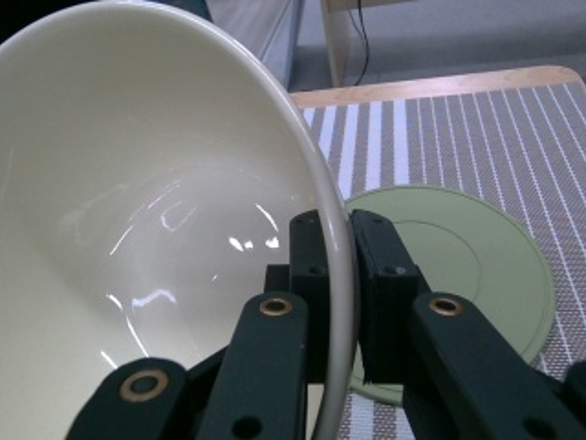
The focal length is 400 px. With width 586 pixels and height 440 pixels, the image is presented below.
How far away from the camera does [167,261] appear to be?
0.555ft

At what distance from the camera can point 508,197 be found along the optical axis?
0.28 meters

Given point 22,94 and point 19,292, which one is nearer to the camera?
point 22,94

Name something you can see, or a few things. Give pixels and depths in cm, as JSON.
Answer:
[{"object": "green plate", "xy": [467, 266], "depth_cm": 24.2}]

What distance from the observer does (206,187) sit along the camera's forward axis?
0.17 meters

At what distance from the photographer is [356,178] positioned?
0.33 metres

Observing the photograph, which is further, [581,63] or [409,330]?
[581,63]

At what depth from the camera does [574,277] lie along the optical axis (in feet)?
0.74

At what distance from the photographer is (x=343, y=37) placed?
1621 millimetres

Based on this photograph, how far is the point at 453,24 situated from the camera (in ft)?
6.11

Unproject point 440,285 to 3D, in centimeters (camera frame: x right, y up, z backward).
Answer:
(8.9, -3.9, -23.7)

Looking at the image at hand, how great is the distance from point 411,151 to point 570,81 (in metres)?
0.17

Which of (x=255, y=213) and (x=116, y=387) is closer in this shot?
(x=116, y=387)

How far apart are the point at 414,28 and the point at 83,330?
211.7 cm

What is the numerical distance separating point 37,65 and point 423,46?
1.94m

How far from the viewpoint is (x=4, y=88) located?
0.13m

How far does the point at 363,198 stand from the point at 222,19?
2.62 meters

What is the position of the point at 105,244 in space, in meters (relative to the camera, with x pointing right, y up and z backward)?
(-0.080, -0.011, -0.173)
